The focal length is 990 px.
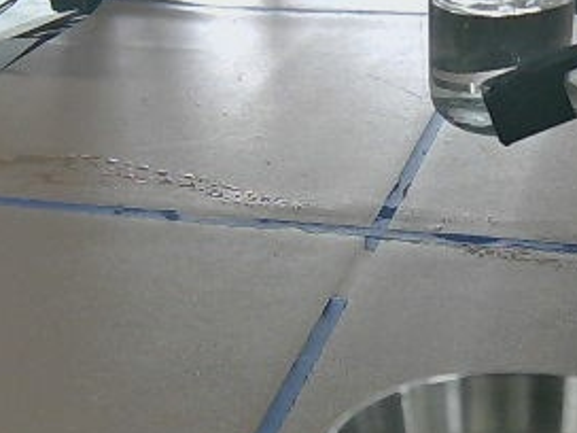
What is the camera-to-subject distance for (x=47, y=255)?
24.32 inches

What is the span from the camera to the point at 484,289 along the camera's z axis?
528 mm

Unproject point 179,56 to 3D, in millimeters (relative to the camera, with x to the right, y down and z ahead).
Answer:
(-94, -141, 902)

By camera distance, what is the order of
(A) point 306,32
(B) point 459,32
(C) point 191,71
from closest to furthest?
(B) point 459,32
(C) point 191,71
(A) point 306,32

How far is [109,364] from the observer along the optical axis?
515 millimetres

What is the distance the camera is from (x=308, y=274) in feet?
1.849

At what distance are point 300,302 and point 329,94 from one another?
293 mm

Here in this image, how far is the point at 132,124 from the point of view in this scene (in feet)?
2.557

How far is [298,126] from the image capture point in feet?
2.441

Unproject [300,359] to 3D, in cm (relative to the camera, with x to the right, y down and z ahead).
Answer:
(0.6, 7.2, 49.8)

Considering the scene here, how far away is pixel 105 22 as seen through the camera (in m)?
1.007

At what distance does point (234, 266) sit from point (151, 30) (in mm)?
451

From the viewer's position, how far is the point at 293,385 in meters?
0.480

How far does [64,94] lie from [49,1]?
526 mm

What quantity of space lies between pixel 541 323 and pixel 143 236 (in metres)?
0.257

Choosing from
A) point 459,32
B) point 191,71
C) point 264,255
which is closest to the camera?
point 459,32

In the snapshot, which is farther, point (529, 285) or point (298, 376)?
point (529, 285)

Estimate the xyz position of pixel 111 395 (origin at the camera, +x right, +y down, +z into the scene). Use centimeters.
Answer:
(-8.5, 8.7, 49.2)

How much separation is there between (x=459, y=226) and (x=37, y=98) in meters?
0.410

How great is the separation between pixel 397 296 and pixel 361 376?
0.232 feet

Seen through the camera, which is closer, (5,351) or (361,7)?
(5,351)

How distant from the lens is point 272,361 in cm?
49.8

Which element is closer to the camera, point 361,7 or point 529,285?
point 529,285
